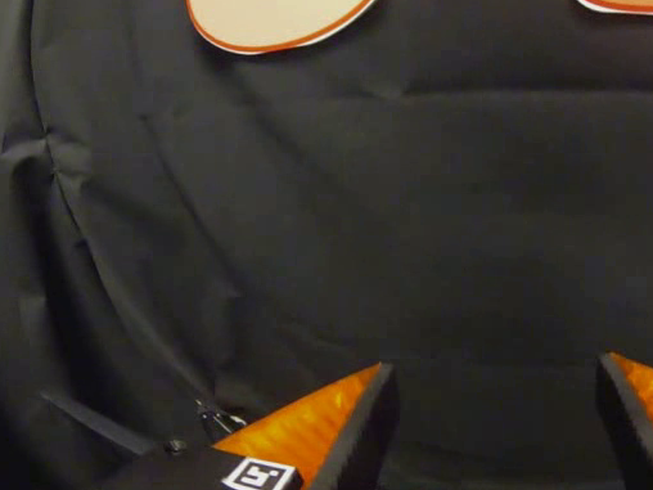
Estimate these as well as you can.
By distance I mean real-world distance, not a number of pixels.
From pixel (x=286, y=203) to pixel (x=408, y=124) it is 7.6 inches.
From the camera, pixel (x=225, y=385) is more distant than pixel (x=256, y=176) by 11.2 inches.
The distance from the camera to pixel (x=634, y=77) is 9.9 inches.
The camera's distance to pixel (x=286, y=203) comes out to 19.8 inches.
